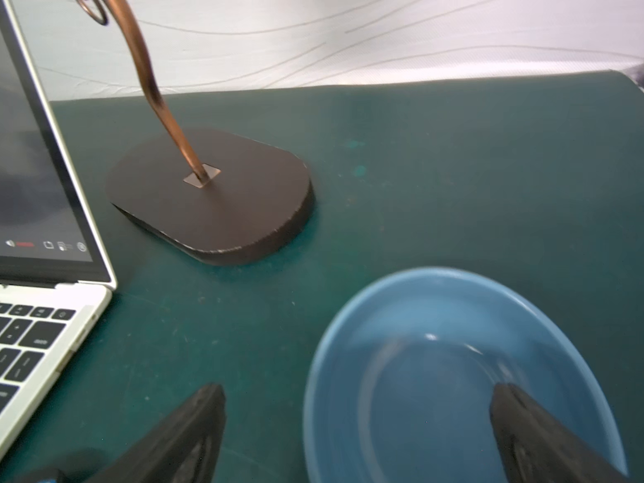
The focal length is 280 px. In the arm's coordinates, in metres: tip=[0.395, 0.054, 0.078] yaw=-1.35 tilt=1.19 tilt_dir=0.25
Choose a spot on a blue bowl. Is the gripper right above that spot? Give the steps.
Blue bowl: pixel (436, 333)
Going straight down, the gripper lands at: (361, 437)
Offset right in the picture ≈ 0.047 m
Offset up in the picture ≈ 0.048 m
Picture right, in the arm's axes = (cos(yaw), sin(yaw)) = (cos(-1.35), sin(-1.35)) = (0.219, -0.976)
Picture up, in the arm's axes = (-sin(yaw), cos(yaw)) = (0.976, 0.219)
Move = offset right · picture right + offset up · picture up = 0.047 · (0.219, -0.976) + 0.048 · (0.976, 0.219) = (0.057, -0.035) m
New position = tip + move = (0.395, 0.054) + (0.057, -0.035) = (0.452, 0.019) m
Length of the move = √(0.057² + (-0.035)²) = 0.067 m
Lined up (within 0.02 m)? 0.067 ≥ 0.02, so no
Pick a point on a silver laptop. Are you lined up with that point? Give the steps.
Silver laptop: pixel (31, 278)
Going straight down, the gripper lands at: (361, 437)
Offset right in the picture ≈ -0.258 m
Offset up in the picture ≈ 0.100 m
Picture right, in the arm's axes = (cos(yaw), sin(yaw)) = (cos(-1.35), sin(-1.35)) = (0.219, -0.976)
Picture up, in the arm's axes = (-sin(yaw), cos(yaw)) = (0.976, 0.219)
Move = offset right · picture right + offset up · picture up = -0.258 · (0.219, -0.976) + 0.100 · (0.976, 0.219) = (0.041, 0.274) m
New position = tip + move = (0.395, 0.054) + (0.041, 0.274) = (0.436, 0.328) m
Length of the move = √(0.041² + 0.274²) = 0.277 m
Lined up (within 0.02 m)? 0.277 ≥ 0.02, so no
